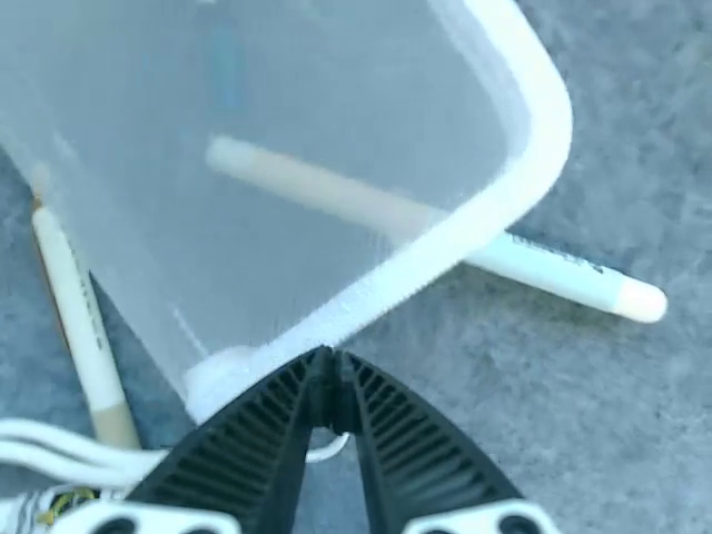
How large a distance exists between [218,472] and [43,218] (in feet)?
0.377

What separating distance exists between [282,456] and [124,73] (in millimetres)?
126

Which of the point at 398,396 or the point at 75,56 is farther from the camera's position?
the point at 75,56

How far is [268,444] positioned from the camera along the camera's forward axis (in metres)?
0.094

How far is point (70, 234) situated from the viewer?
6.25 inches

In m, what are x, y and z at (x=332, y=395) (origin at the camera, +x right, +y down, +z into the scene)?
(-0.009, 0.031, 0.120)

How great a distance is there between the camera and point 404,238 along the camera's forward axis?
0.495 feet

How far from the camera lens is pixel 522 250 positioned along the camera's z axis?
0.459 feet

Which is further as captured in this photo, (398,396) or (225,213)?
(225,213)

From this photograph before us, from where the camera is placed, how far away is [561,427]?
0.154m

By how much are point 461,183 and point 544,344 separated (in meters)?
0.055

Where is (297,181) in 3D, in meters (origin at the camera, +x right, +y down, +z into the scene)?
(-0.022, -0.026, 0.152)

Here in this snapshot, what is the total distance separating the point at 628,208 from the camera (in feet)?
0.482

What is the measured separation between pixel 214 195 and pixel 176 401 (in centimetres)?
6.7

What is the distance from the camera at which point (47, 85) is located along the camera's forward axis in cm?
15.5

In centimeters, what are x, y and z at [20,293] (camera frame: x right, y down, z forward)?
(-11.3, 0.8, 16.3)

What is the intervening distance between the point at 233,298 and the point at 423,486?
94 mm

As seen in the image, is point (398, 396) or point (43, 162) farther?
point (43, 162)

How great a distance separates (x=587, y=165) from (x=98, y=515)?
142 mm

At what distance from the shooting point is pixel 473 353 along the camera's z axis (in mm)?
154

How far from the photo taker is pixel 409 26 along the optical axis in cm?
14.4
